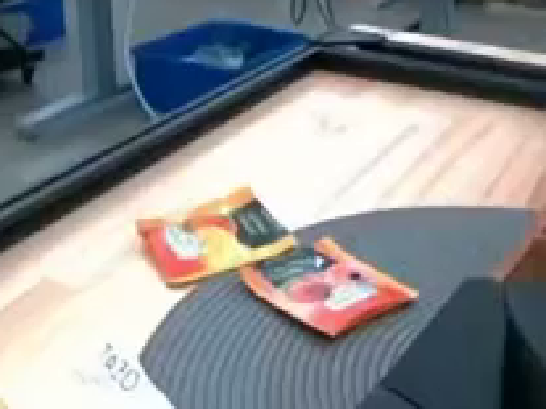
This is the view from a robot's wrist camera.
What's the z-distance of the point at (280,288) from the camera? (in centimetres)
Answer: 45
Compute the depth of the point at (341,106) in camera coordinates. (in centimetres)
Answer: 72
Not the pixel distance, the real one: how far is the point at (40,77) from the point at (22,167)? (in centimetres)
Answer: 82
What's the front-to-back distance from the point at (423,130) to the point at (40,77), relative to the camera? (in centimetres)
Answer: 270
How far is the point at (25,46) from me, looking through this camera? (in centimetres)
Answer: 332
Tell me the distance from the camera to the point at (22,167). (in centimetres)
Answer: 264
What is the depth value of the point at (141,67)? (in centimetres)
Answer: 296
